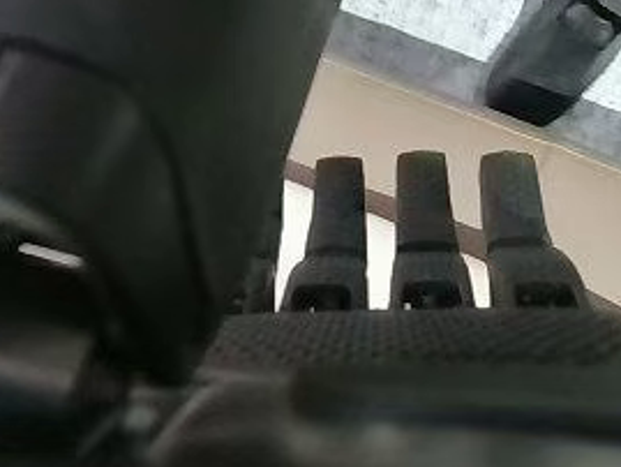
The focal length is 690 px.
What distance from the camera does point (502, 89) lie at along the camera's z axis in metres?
0.557

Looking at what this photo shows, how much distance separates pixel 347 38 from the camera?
59.7 centimetres

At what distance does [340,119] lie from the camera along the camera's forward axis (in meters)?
0.451

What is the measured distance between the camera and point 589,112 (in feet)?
1.811
